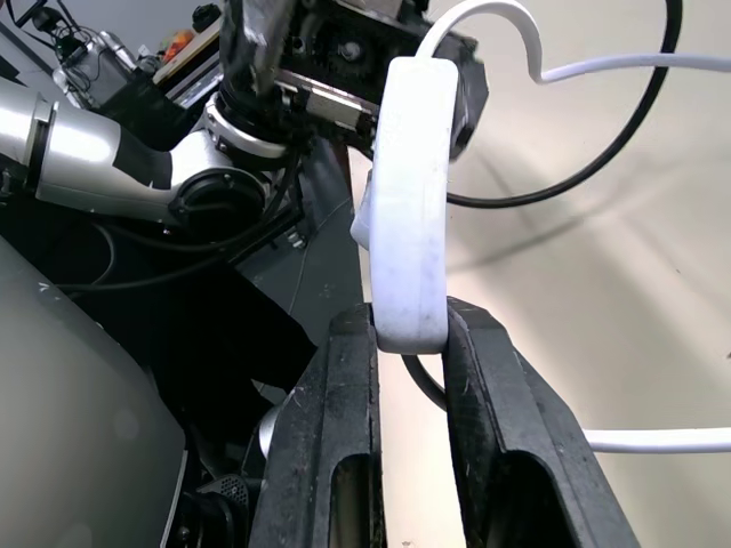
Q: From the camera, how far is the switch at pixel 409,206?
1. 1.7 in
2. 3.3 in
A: 2
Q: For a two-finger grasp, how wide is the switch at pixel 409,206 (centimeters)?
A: 1.4 cm
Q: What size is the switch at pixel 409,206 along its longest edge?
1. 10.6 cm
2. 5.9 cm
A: 2
